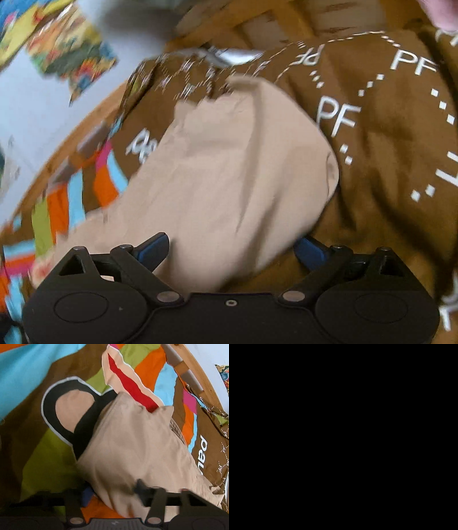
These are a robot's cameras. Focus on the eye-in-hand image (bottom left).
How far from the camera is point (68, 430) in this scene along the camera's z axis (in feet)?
0.52

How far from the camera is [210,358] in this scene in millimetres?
426

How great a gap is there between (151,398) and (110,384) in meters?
0.14

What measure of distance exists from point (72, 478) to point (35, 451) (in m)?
0.05

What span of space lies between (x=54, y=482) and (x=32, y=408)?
0.09 metres

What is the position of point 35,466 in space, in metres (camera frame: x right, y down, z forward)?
(-0.081, 0.029, 0.116)

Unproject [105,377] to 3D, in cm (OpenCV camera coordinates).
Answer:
(-1.7, -11.4, 23.7)

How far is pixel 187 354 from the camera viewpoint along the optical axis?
1.372 ft

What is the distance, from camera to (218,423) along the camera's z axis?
1.619 feet

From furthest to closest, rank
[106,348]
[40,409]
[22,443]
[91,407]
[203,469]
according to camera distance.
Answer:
1. [203,469]
2. [106,348]
3. [91,407]
4. [40,409]
5. [22,443]

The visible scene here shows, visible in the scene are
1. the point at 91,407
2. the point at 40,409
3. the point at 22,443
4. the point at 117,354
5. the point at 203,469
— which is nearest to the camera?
the point at 22,443

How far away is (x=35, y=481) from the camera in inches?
4.36

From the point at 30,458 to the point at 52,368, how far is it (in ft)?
0.37

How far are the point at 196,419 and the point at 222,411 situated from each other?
25.6 cm

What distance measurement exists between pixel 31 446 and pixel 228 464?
2.437 ft

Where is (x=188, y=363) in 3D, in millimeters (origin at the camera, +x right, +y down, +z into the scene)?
(319, -329, 447)

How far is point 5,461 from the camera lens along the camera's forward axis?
8.8 centimetres

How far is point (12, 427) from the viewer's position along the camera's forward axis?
9.8cm

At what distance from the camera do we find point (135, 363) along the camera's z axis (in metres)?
0.33

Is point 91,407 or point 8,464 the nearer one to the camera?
point 8,464

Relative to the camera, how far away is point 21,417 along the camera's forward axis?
109mm

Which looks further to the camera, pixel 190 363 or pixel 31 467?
pixel 190 363

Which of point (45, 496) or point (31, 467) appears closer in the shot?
point (45, 496)
